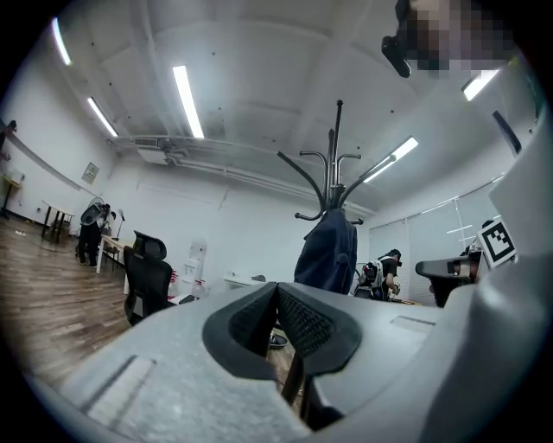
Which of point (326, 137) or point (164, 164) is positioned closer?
point (326, 137)

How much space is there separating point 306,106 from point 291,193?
1.86 metres

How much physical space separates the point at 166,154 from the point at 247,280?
11.493 ft

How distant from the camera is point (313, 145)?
9.394 ft

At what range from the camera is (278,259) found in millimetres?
2828

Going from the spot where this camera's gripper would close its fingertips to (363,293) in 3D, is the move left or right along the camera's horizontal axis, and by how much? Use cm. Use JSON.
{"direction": "right", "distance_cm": 109.1}

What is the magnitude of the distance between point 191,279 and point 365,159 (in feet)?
15.54

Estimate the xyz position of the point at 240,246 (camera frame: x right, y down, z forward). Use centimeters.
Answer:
(-77.6, 58.2, 275.6)

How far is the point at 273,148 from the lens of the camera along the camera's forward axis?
314.4 centimetres

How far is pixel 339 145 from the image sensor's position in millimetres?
2657

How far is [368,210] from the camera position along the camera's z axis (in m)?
3.05

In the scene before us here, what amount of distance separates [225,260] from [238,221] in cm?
91.0

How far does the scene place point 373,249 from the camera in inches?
111.89

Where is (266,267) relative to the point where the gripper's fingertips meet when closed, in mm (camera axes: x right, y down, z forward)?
(-216, 992, 2606)

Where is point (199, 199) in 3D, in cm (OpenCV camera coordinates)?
(-187.4, -49.0, 288.6)

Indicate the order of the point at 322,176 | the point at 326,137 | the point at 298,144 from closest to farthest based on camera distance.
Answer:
the point at 326,137 → the point at 298,144 → the point at 322,176

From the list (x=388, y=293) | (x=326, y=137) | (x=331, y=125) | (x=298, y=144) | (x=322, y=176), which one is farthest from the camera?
(x=322, y=176)

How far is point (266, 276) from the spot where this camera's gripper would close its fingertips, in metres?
2.81

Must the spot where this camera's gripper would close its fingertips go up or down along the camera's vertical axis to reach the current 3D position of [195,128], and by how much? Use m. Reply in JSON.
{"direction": "up", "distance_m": 1.556}

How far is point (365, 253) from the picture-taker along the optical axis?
2.97m

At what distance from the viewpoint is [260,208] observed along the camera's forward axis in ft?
10.22

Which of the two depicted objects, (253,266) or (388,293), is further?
(253,266)

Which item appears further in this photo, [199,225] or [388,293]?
[199,225]

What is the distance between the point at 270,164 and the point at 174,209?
267.3 centimetres

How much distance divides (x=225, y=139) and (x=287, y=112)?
165.9 cm

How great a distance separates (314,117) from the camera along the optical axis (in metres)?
2.16

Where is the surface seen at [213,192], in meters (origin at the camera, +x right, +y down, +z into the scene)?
(-1.543, -0.670, 3.012)
